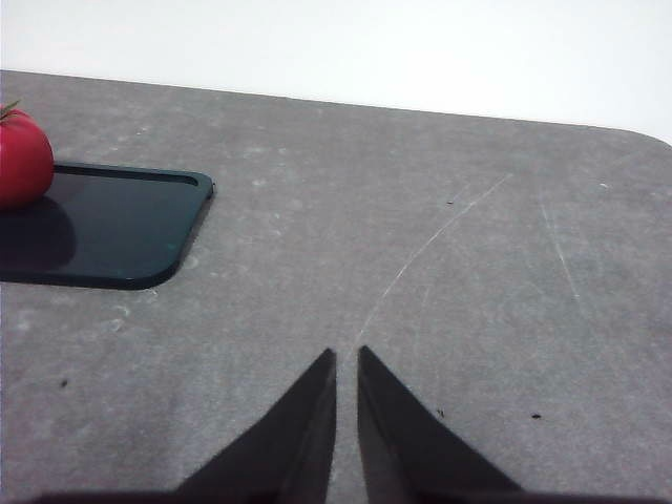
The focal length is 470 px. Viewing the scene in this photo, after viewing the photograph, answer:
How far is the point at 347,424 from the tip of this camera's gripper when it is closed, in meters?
0.129

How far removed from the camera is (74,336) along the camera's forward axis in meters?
0.268

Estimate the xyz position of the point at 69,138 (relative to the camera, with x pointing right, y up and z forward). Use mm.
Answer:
(-281, 115, 486)

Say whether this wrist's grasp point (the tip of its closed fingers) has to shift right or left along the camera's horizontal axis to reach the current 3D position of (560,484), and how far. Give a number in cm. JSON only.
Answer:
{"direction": "right", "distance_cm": 10.0}

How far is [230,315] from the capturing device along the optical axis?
0.295m

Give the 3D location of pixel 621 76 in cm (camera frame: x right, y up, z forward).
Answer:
(39.6, 25.0, 68.0)

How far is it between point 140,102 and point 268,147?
0.200 meters

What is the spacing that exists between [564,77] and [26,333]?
2.321 feet

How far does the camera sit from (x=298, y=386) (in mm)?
99

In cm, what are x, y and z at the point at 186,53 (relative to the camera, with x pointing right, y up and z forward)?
(-21.5, 27.0, 64.9)

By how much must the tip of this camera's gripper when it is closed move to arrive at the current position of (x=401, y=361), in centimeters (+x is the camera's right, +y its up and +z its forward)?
(3.3, -3.6, 15.6)

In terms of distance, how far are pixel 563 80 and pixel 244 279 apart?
0.585m

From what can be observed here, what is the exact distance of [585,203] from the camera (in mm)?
490

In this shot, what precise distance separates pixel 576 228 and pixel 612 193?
4.52 inches

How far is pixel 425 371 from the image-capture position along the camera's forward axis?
0.274 m

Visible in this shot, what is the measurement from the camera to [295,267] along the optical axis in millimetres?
345

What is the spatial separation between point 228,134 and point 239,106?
0.104 m

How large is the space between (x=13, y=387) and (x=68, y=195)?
7.76 inches

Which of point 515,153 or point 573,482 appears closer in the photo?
point 573,482

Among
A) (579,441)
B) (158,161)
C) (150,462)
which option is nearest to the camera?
(150,462)

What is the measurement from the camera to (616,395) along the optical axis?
274 mm

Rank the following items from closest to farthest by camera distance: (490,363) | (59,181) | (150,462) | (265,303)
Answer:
(150,462) → (490,363) → (265,303) → (59,181)

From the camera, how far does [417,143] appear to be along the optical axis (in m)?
0.585

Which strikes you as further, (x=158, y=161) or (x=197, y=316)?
(x=158, y=161)

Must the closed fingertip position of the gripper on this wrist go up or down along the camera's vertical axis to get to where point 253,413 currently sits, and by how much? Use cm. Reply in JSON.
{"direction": "down", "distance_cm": 5.2}

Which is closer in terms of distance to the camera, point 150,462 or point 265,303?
point 150,462

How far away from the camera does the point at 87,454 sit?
0.212 meters
